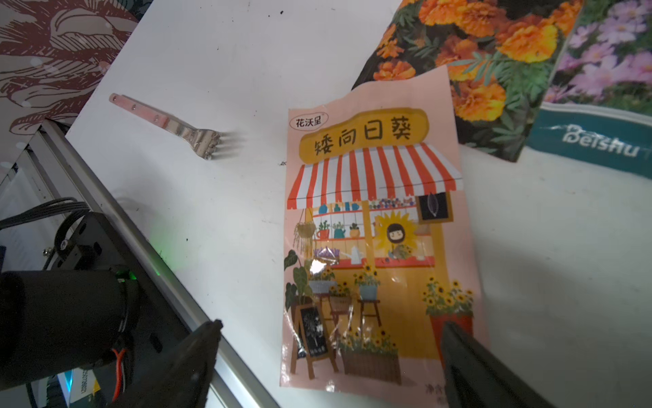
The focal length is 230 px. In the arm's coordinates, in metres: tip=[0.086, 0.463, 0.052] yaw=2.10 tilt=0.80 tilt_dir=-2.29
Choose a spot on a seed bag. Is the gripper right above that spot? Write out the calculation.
Seed bag: at (373, 229)
Where the gripper would land: (350, 315)
Gap right in the image ≈ 0.016 m
Gap up in the image ≈ 0.046 m
Image right, in the arm's axes = (cos(yaw), sin(yaw)) = (cos(2.10), sin(2.10)) = (-0.505, 0.863)
Image up, in the arm's axes = (-sin(yaw), cos(yaw)) = (-0.863, -0.505)
Move = gap right * image right + gap up * image up = 0.016 * (-0.505, 0.863) + 0.046 * (-0.863, -0.505) = (-0.048, -0.009) m
Target = tip + move = (0.086, 0.463) + (-0.048, -0.009) = (0.038, 0.454) m
Distance to move = sqrt((-0.048)^2 + (-0.009)^2) = 0.049 m
Lined up (within 0.02 m)? 0.049 >= 0.02, so no
